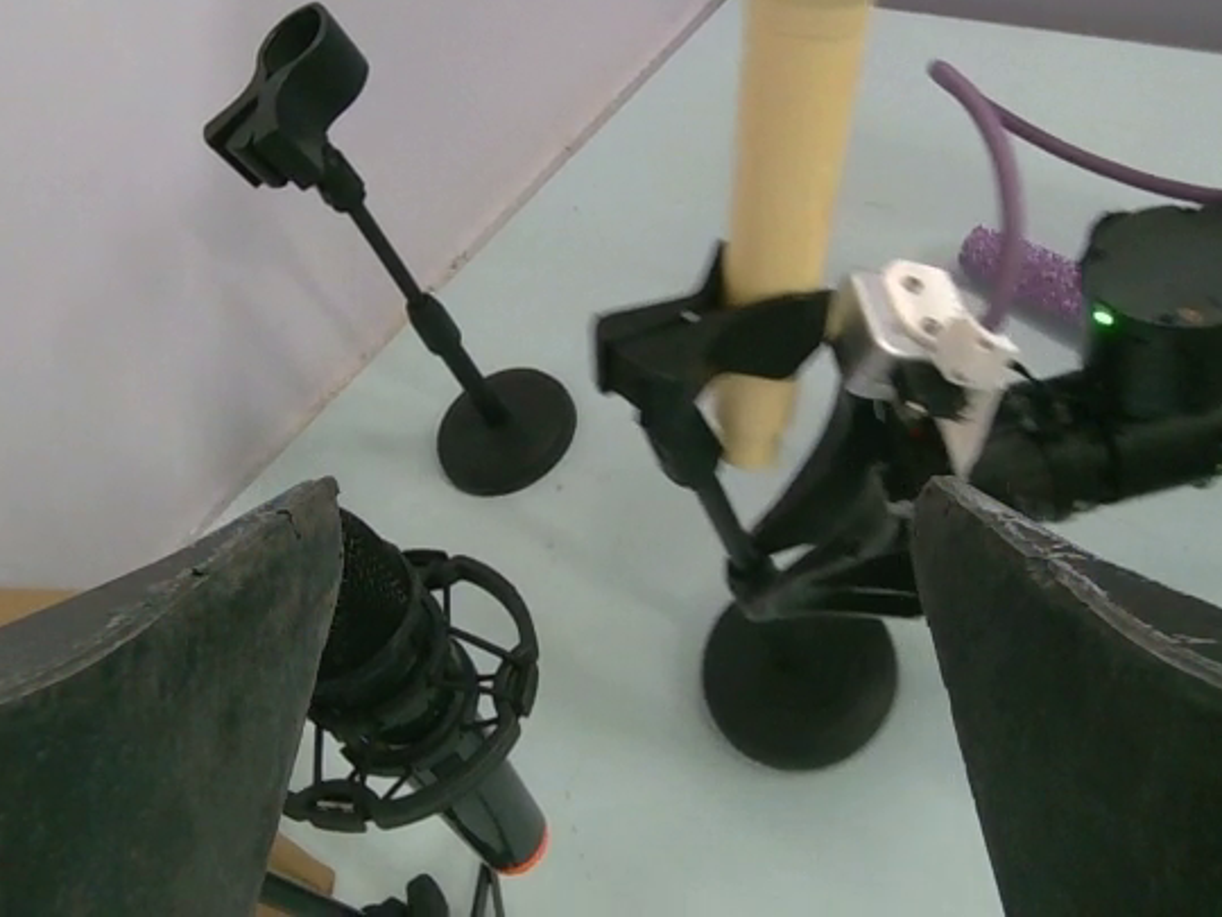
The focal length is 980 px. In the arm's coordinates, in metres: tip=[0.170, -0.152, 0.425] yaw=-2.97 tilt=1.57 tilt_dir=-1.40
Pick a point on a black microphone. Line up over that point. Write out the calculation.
Black microphone: pixel (406, 657)
Going straight down, the gripper lands: below the image
Gap right in the image ≈ -0.111 m
Gap up in the image ≈ 0.041 m
Image right, in the arm's axes = (cos(yaw), sin(yaw)) = (cos(-2.97), sin(-2.97)) = (-0.985, -0.171)
Image up, in the arm's axes = (-sin(yaw), cos(yaw)) = (0.171, -0.985)
Move = gap right · image right + gap up · image up = -0.111 · (-0.985, -0.171) + 0.041 · (0.171, -0.985) = (0.116, -0.021) m
Target = tip + move = (0.170, -0.152) + (0.116, -0.021) = (0.286, -0.173) m
Length of the move = √(0.116² + (-0.021)²) = 0.118 m
Lined up before moving (within 0.02 m)? 0.118 ≥ 0.02, so no
